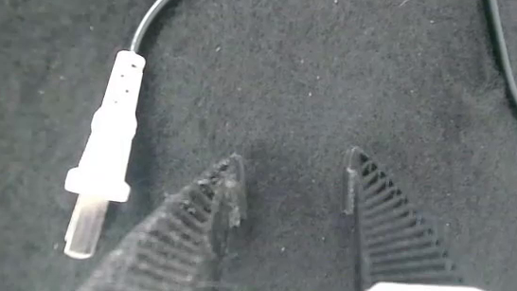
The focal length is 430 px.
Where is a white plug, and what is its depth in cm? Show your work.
Position in the image: (98, 182)
Opposite edges: (88, 256), (110, 76)
Span in the image = √((110 − 88)² + (256 − 76)²) = 181 px
Real span ≈ 4.9 cm
Depth = focal length × real span / span in the image = 430 × 4.9 / 181 = 11.6 cm
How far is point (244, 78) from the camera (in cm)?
12.9
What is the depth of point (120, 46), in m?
0.120
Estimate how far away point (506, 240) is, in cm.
15.4
